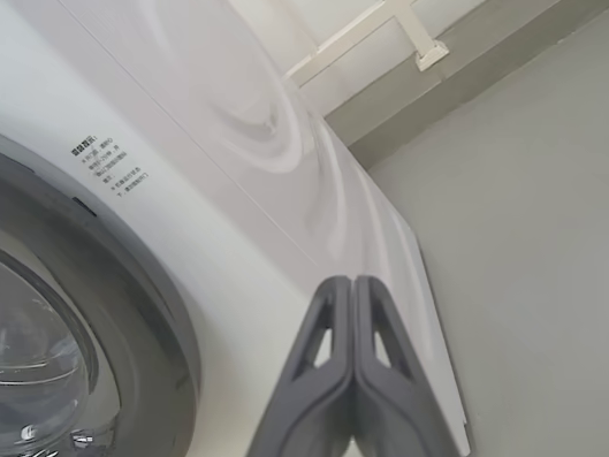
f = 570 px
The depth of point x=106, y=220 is 41.9 cm.
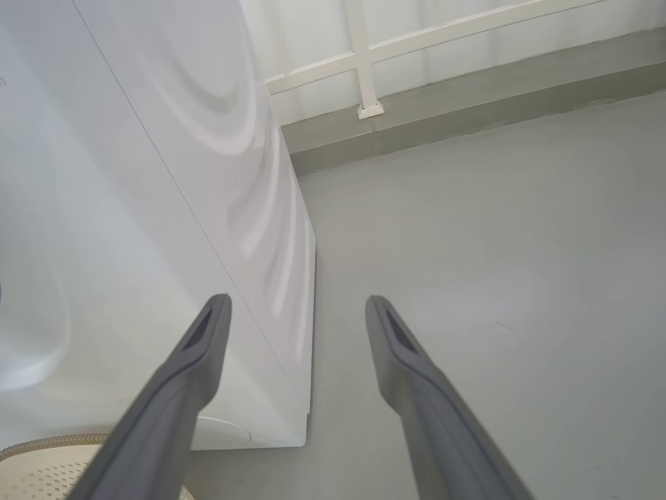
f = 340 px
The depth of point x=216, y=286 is 26.3 cm.
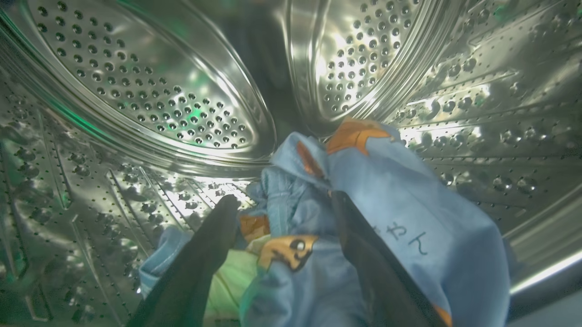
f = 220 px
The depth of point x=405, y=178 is 12.1 cm.
